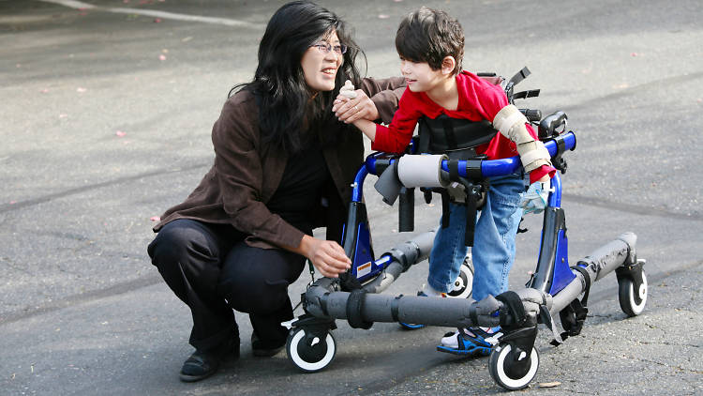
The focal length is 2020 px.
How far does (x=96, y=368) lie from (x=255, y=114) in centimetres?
132

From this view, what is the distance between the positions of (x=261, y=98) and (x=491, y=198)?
0.97m

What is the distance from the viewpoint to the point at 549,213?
721cm

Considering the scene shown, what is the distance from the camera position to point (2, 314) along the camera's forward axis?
9500 mm

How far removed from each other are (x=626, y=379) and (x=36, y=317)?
3.27 metres

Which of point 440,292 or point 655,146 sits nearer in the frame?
point 440,292

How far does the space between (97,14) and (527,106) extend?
1176 cm

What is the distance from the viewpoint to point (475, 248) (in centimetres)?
758

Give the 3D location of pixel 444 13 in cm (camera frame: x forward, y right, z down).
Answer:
(716, 33, -65)

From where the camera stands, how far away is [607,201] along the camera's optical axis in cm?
1156

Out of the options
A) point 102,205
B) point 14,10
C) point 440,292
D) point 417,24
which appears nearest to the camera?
point 417,24

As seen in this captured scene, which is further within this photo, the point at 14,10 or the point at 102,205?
the point at 14,10

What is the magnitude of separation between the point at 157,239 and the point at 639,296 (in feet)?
6.77

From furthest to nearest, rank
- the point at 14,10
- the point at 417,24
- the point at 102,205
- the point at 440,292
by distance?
the point at 14,10 > the point at 102,205 > the point at 440,292 > the point at 417,24

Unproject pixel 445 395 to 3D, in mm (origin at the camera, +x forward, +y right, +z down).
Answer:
(7207, 336, 704)

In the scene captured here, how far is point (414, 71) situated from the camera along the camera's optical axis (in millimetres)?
7066

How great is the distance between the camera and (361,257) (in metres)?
7.94

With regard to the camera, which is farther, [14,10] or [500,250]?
[14,10]

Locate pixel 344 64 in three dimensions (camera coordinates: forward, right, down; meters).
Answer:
(8.01, -0.03, -0.53)

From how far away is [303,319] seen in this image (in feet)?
25.0

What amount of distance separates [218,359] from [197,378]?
0.58ft

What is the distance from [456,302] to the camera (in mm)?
7035

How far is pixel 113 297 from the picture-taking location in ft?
32.1
